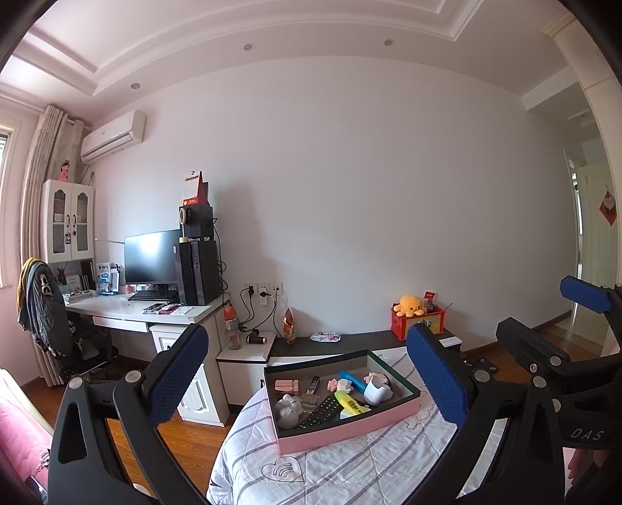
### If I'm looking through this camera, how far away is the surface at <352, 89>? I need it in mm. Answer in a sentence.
The surface at <352, 89> sits 1495 millimetres from the camera.

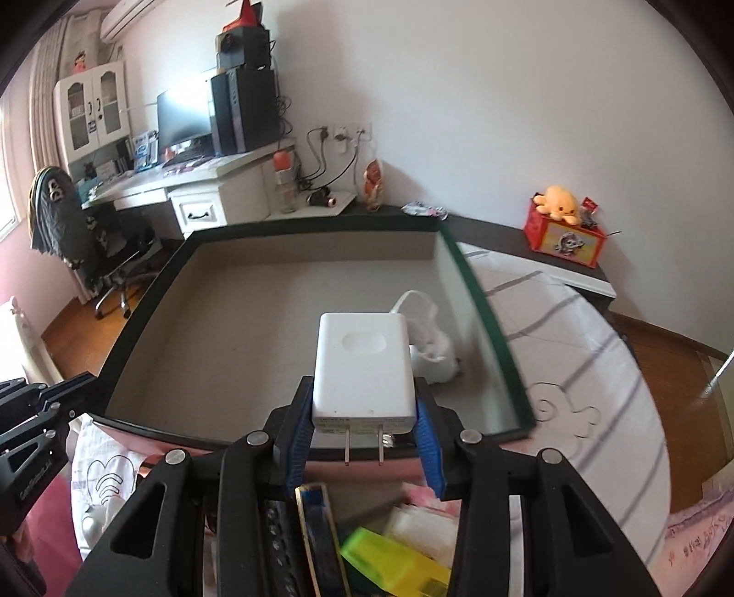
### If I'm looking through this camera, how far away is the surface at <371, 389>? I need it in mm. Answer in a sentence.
The surface at <371, 389> sits 101 millimetres from the camera.

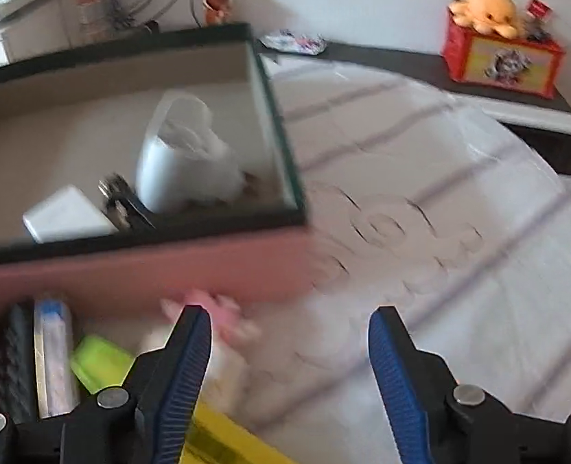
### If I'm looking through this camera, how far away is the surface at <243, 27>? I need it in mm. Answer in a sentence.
The surface at <243, 27> sits 322 millimetres from the camera.

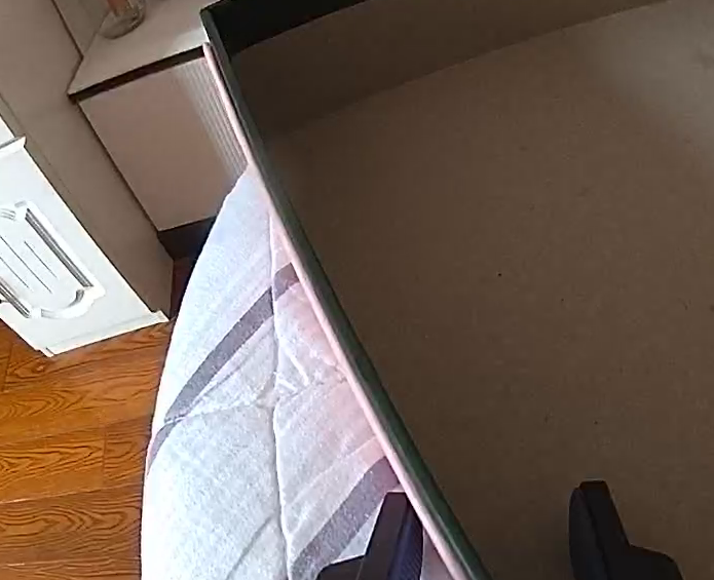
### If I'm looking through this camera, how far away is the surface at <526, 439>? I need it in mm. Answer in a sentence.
The surface at <526, 439> sits 131 millimetres from the camera.

